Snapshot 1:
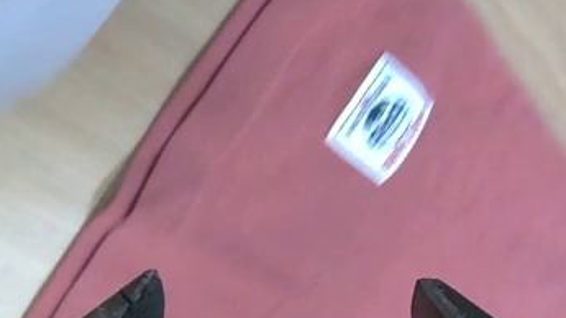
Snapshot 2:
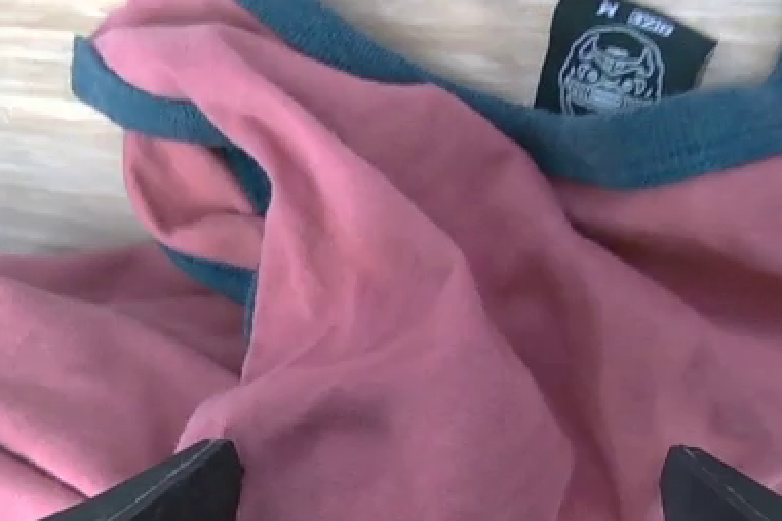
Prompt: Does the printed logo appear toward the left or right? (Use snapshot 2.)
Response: right

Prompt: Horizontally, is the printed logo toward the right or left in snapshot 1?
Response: right

